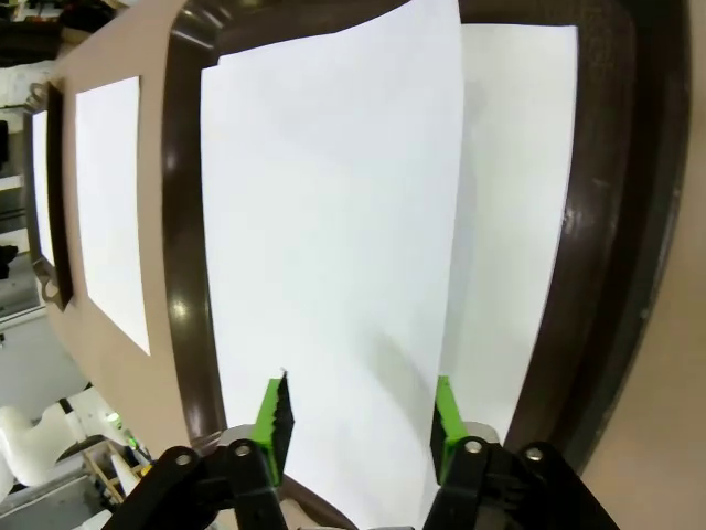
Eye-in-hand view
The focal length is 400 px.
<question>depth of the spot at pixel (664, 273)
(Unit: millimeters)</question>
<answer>120</answer>
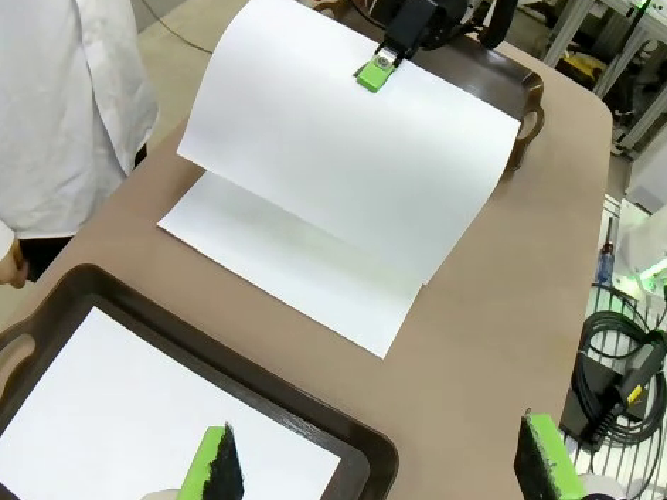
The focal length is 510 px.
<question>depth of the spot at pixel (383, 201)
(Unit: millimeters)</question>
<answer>488</answer>
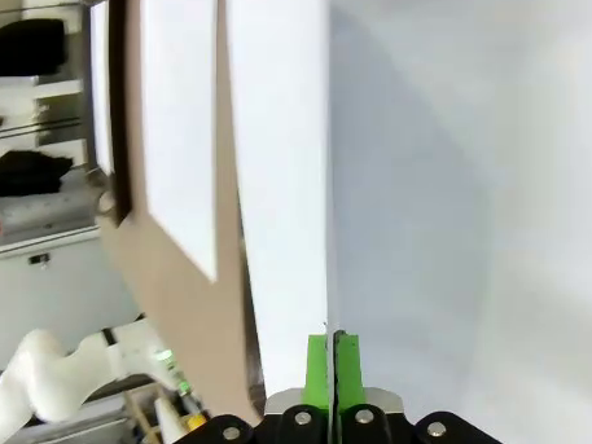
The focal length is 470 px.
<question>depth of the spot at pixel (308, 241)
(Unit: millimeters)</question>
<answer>191</answer>
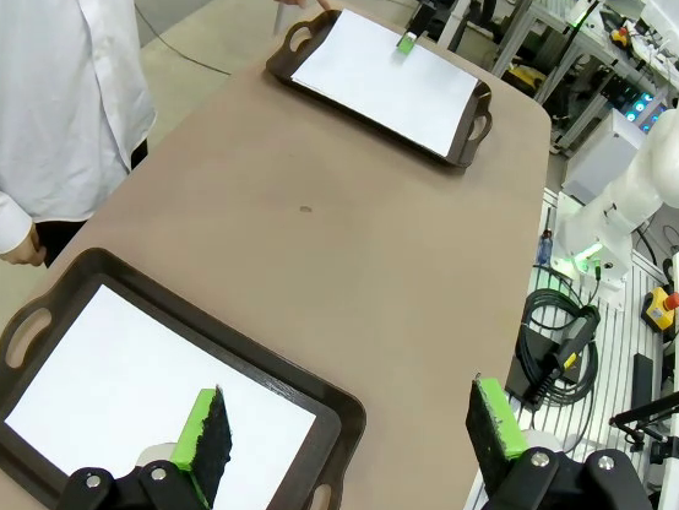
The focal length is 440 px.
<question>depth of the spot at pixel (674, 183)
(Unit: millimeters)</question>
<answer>619</answer>
